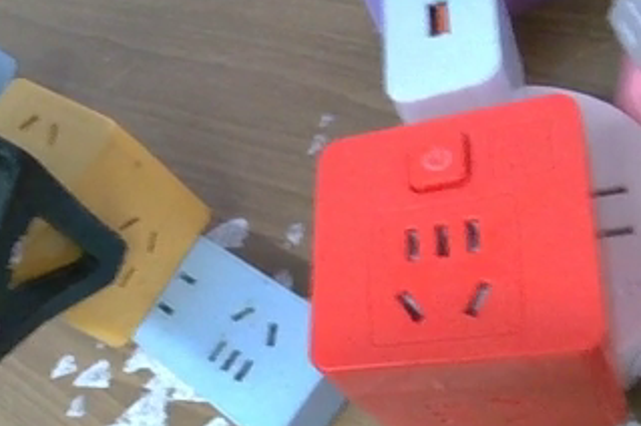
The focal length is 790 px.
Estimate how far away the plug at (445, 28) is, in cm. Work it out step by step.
Physical span ≈ 3.0 cm
Edge pixels: (384, 45), (505, 13)
Span in pixels = sqrt((505 - 384)^2 + (45 - 13)^2) = 125 px
Depth = focal length * physical span / span in pixels = 790 * 3.0 / 125 = 19.0 cm
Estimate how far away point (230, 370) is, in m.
0.248
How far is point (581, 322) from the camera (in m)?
0.145
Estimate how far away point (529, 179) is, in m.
0.160
